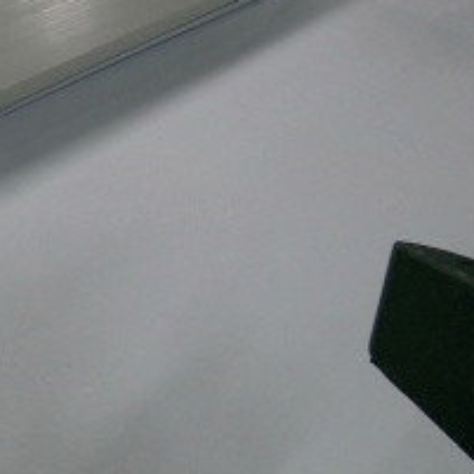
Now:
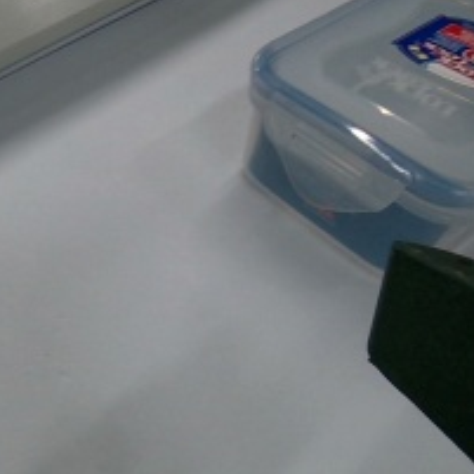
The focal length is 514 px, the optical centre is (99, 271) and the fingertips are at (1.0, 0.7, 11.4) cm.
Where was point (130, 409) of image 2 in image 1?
[144, 416]
